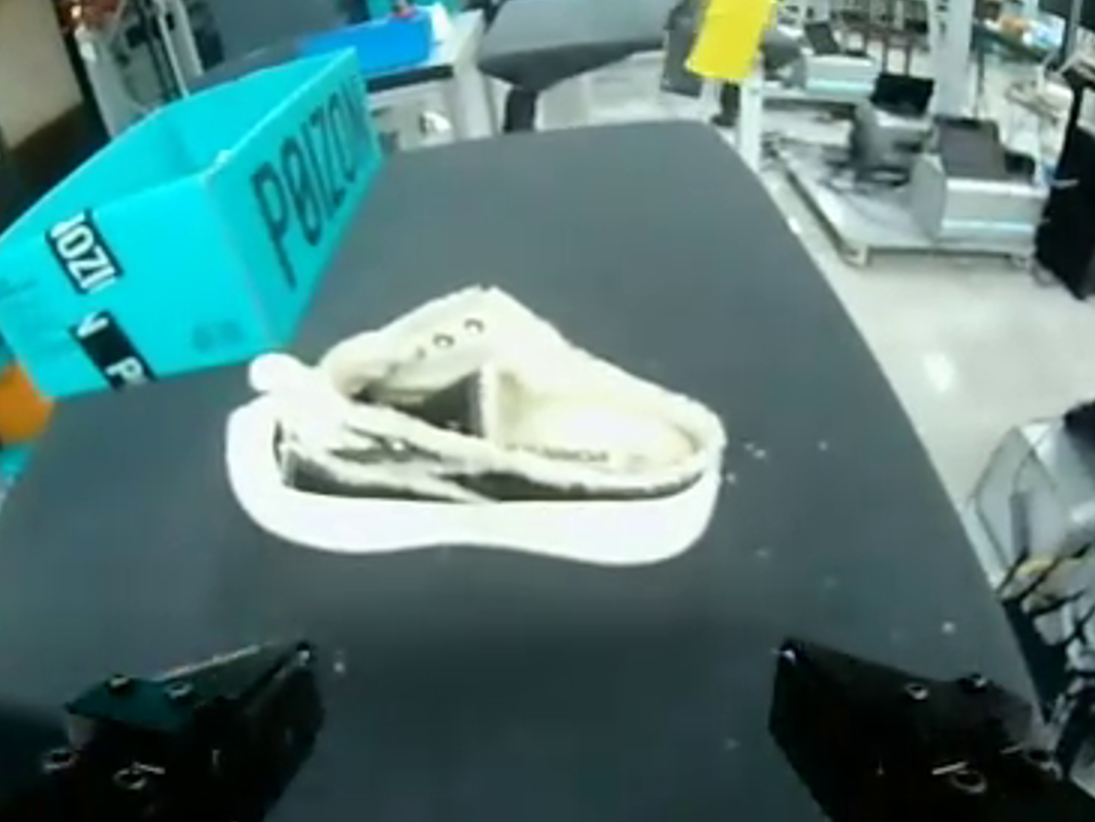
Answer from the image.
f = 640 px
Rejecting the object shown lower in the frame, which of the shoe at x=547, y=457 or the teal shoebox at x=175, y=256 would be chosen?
The teal shoebox
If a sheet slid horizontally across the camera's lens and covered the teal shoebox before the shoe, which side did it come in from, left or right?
Left
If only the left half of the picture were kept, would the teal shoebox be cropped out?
No
